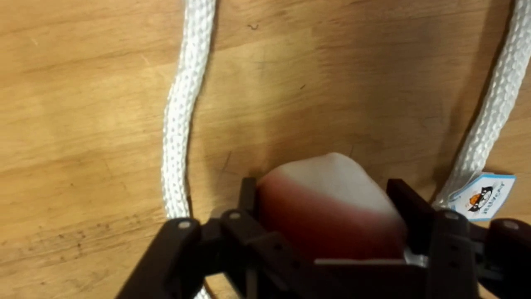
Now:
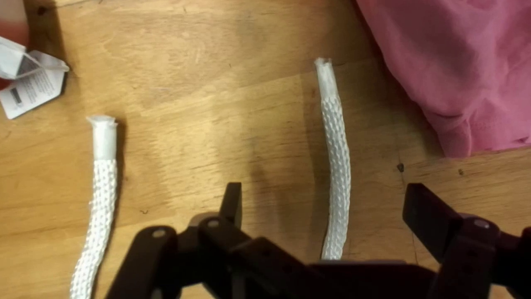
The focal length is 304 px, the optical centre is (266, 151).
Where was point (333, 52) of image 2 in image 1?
out of view
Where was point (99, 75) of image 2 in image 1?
out of view
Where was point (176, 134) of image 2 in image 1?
out of view
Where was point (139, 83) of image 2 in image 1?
out of view
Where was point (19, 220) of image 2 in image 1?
[78, 41]
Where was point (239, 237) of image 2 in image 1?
on the gripper
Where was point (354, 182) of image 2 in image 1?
out of view
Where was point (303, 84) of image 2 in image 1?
out of view
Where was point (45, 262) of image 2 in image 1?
[118, 103]
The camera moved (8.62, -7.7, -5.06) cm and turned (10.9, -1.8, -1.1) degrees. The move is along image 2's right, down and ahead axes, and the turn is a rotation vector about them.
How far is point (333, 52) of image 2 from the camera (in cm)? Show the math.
Same point in image 1: out of view, so can't triangulate
Depth ≈ 20.4 cm
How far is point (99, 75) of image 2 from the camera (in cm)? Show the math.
Same point in image 1: out of view, so can't triangulate
Depth ≈ 20.6 cm
